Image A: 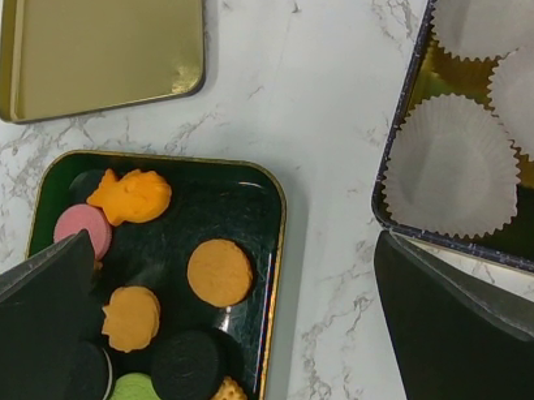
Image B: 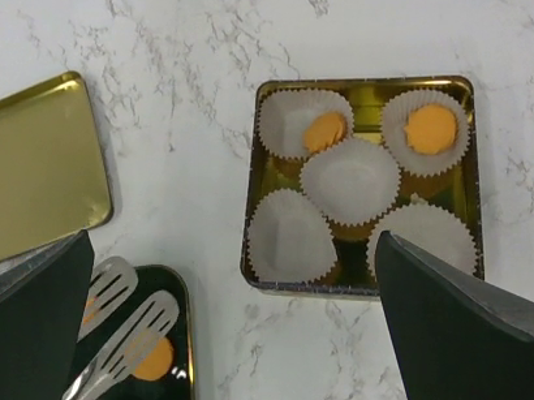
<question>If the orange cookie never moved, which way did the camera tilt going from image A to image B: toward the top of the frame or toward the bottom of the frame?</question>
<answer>toward the bottom of the frame</answer>
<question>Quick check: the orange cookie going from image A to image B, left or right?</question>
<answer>right</answer>
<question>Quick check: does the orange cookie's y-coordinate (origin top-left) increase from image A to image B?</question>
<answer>no</answer>
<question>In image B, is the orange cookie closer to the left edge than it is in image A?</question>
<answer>no</answer>
